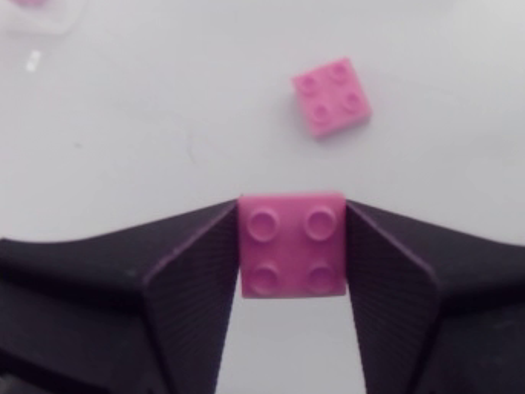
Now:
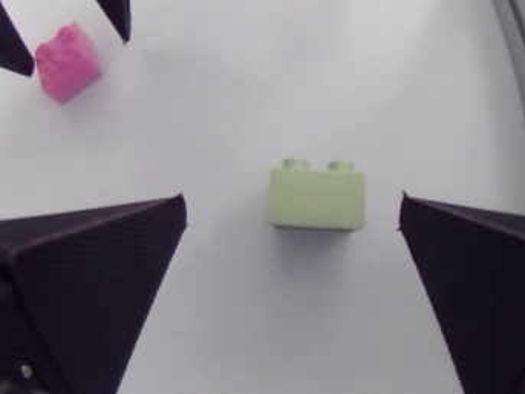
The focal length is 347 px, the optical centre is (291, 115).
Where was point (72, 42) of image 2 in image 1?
[353, 82]
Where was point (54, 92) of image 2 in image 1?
[326, 133]
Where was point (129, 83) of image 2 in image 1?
[403, 136]
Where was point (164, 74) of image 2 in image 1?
[439, 136]
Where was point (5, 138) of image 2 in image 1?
[229, 155]
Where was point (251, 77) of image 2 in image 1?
[512, 159]
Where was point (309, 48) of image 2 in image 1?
out of view
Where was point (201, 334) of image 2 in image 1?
hidden
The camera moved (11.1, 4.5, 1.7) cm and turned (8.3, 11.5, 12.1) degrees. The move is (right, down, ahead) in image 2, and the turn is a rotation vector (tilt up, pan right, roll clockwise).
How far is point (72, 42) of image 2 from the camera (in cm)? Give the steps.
Match in image 1: (353, 82)
Lens distortion: too large to triangulate
Depth by eye: about 15.5 cm
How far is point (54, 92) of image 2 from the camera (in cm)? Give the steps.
Match in image 1: (326, 133)
Lens distortion: too large to triangulate
Depth by eye: about 15.0 cm
